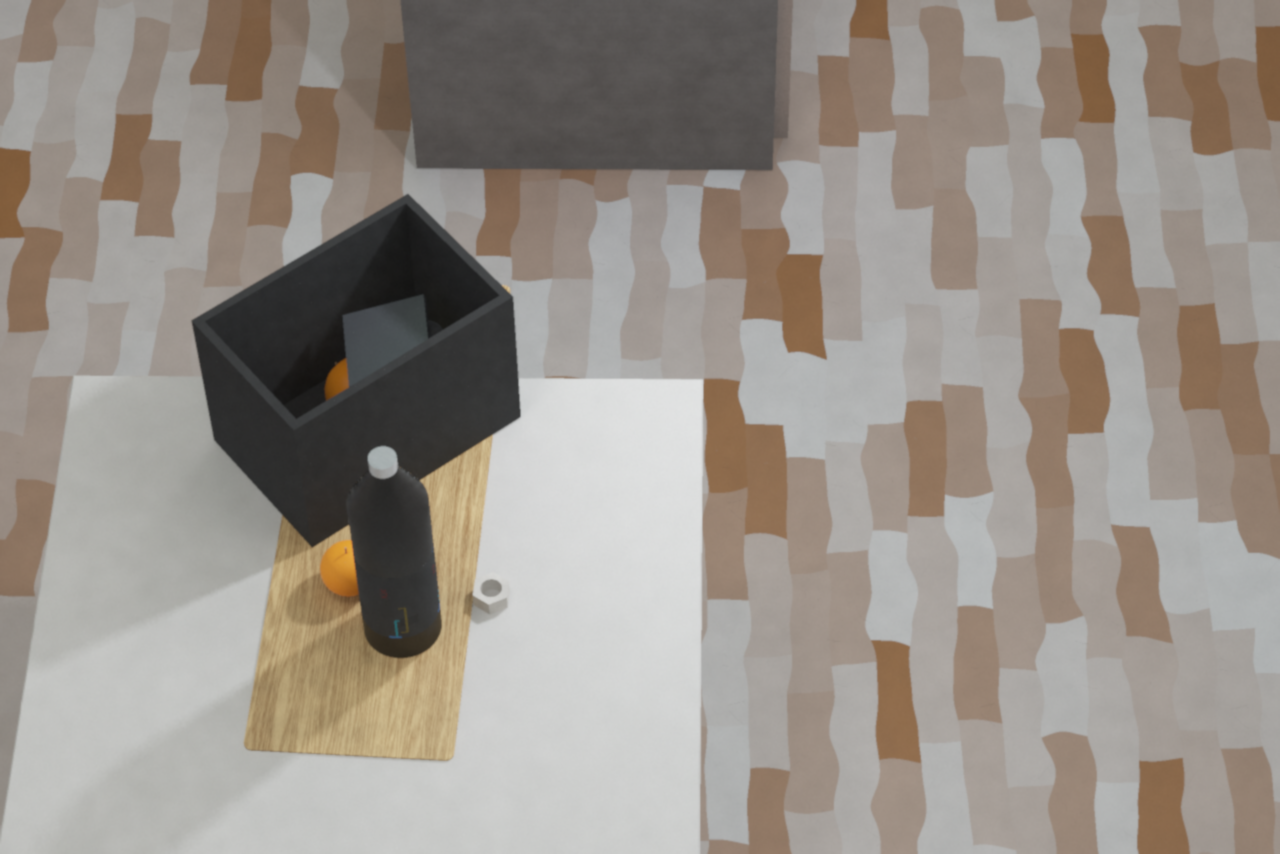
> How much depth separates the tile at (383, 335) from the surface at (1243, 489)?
Approx. 3.0 ft.
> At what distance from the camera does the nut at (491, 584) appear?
Approx. 12.0 ft.
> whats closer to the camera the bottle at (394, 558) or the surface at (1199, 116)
The bottle at (394, 558).
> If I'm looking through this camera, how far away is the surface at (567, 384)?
Approx. 12.6 ft.
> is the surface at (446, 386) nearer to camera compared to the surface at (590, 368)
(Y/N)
Y.
